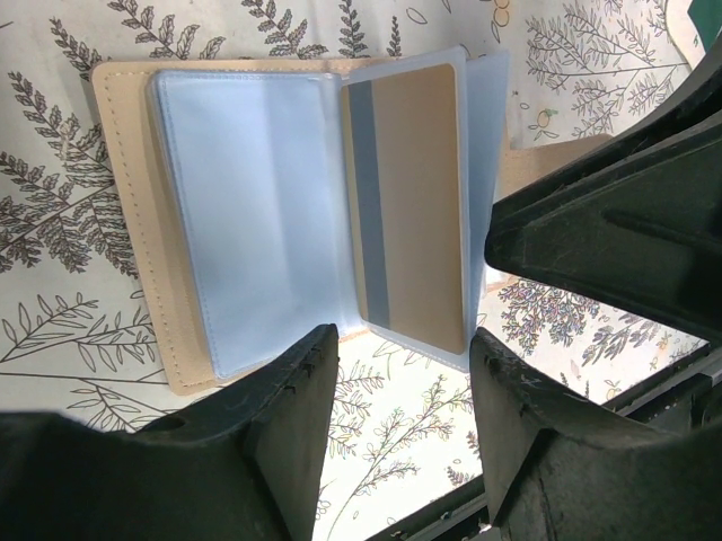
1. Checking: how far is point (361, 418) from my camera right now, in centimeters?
21 cm
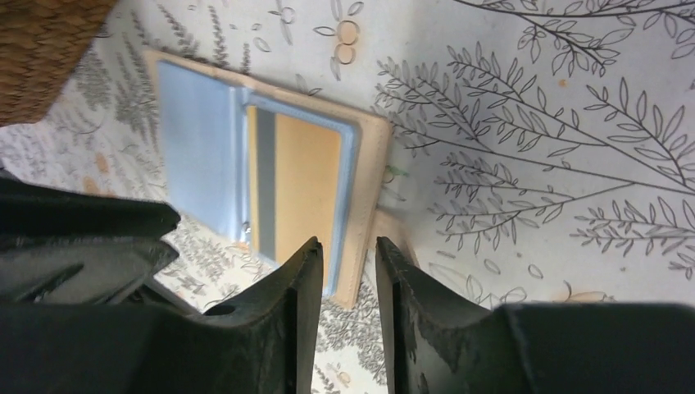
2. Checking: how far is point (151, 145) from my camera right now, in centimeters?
25 cm
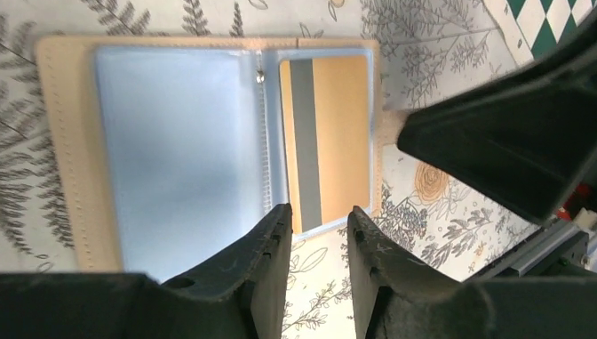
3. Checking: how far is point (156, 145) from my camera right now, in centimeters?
16 cm
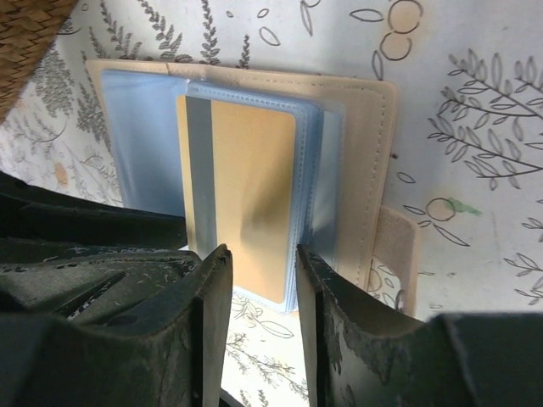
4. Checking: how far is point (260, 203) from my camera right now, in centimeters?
14 cm
